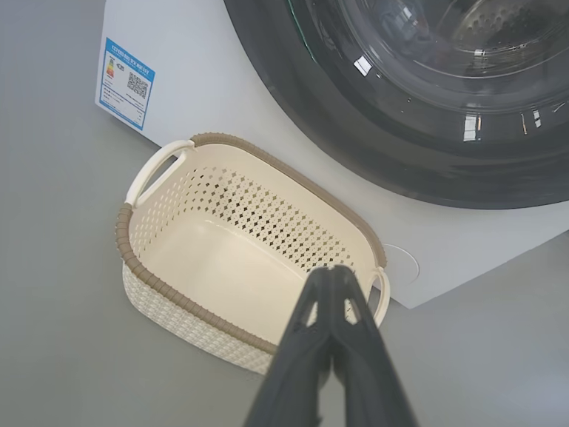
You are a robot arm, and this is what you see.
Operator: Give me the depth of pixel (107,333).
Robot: 37.7 cm
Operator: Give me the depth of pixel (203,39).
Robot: 36.1 cm
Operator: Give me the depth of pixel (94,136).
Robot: 47.8 cm
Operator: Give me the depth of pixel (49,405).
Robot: 32.6 cm
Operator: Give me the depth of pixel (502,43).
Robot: 28.8 cm
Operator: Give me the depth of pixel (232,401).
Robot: 39.6 cm
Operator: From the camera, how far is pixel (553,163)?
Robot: 28.2 cm
